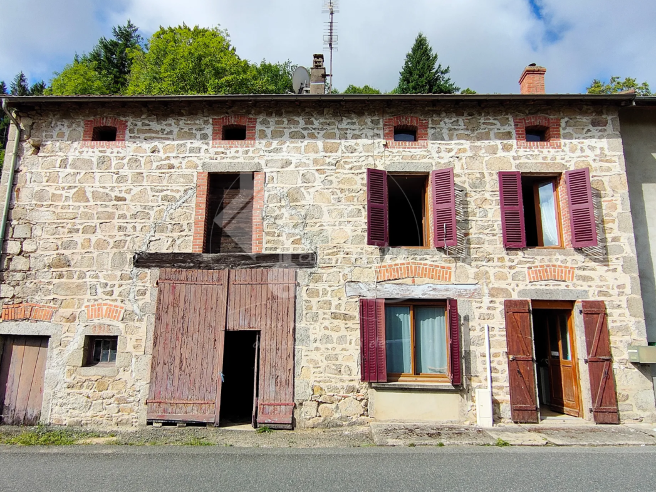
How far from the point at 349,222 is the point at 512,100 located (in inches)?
152

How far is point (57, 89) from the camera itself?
22.1 metres

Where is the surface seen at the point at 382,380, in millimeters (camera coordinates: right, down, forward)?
(911, 2247, 6968)

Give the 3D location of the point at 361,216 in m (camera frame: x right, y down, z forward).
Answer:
(0.62, -0.54, 7.61)

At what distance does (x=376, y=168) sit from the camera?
7785 millimetres

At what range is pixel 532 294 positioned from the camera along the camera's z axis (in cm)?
738

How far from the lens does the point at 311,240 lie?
24.8 ft

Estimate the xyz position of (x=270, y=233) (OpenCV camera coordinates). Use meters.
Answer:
(-1.06, -0.23, 7.56)

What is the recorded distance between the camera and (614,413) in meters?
7.00

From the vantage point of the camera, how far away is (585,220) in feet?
24.5

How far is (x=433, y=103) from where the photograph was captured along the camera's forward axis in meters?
7.99

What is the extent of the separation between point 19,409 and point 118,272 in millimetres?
2868

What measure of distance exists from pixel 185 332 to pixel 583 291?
7.03 metres

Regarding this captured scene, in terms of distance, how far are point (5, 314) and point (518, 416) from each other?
30.0ft

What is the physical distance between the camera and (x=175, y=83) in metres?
19.4

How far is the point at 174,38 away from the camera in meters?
22.4

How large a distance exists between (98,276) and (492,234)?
7.16 m

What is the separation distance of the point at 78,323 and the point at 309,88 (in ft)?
20.9
